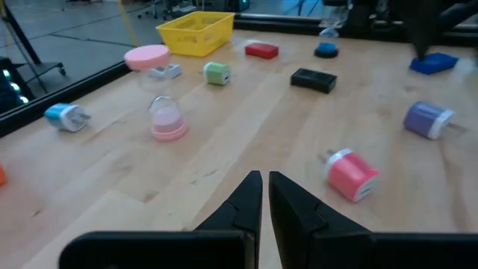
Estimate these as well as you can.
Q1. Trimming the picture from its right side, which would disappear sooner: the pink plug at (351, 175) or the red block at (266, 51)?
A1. The pink plug

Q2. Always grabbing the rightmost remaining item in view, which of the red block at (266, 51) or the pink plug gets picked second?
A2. The red block

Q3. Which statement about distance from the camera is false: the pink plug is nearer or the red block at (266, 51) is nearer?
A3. The red block is nearer

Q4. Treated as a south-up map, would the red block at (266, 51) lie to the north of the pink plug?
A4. No

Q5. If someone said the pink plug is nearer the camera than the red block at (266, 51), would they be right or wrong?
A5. Right

